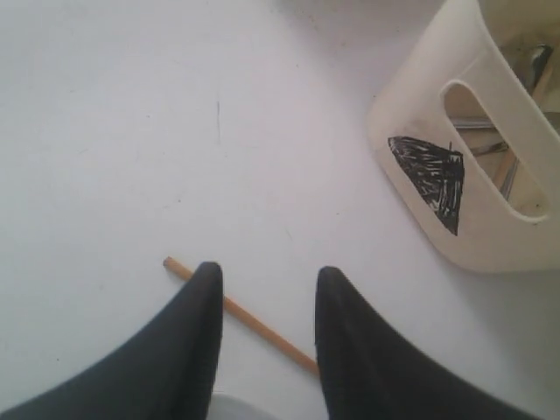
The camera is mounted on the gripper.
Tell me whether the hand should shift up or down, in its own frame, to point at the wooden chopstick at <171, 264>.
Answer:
down
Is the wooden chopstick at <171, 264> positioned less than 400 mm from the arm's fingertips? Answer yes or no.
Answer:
yes
